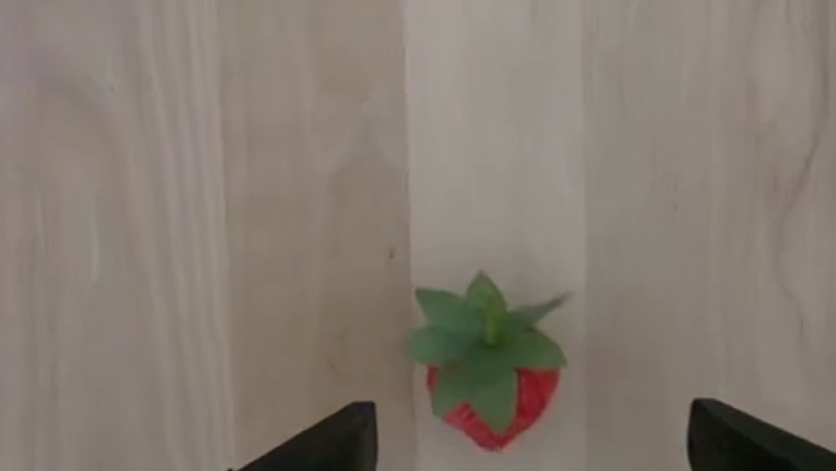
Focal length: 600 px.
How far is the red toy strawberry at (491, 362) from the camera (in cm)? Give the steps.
Actual span ≈ 3.8 cm
Edge pixels: (408, 350), (560, 373)
Span in pixels = √((560 - 408)² + (373 - 350)²) = 154 px
Distance = focal length · actual span / span in pixels = 600 · 3.8 / 154 = 14.8 cm
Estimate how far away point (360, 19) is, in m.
0.154
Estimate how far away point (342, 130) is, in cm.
15.5
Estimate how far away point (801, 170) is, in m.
0.161
